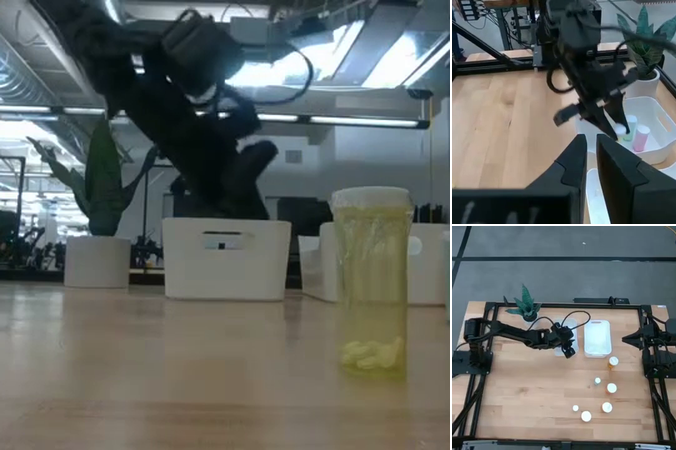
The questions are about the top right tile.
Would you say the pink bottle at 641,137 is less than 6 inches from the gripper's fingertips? No
